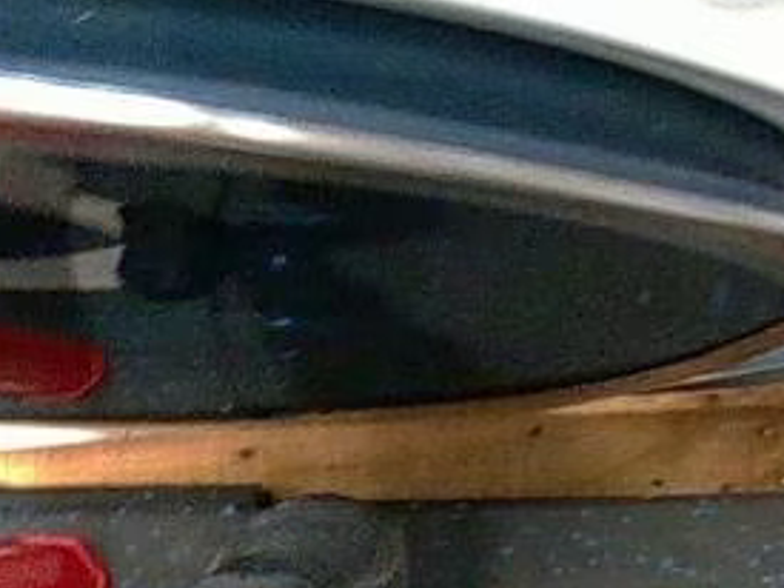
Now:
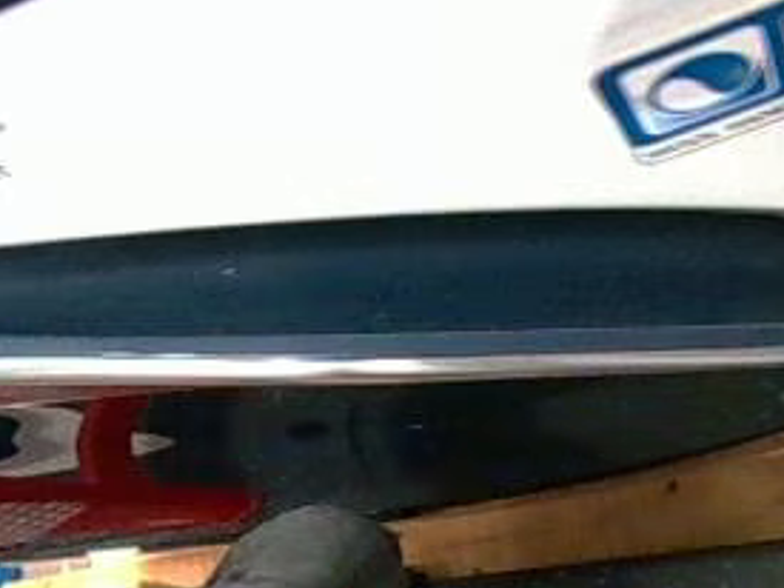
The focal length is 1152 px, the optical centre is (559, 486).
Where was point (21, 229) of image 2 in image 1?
out of view
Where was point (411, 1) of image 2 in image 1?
out of view
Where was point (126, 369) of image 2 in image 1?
out of view
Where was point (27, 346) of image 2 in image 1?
out of view
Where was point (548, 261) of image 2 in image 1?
[441, 61]
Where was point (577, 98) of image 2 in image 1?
out of view
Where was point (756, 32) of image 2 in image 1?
out of view
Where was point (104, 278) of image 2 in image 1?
out of view
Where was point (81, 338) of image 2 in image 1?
out of view
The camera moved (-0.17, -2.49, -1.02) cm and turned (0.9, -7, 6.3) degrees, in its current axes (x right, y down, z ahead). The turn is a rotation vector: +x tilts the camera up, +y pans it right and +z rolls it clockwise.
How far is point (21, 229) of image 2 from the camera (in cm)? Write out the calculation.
Match in image 1: out of view, so can't triangulate
Estimated depth ≈ 15.8 cm
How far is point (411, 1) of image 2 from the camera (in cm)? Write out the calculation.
Match in image 1: out of view, so can't triangulate
Estimated depth ≈ 12.6 cm
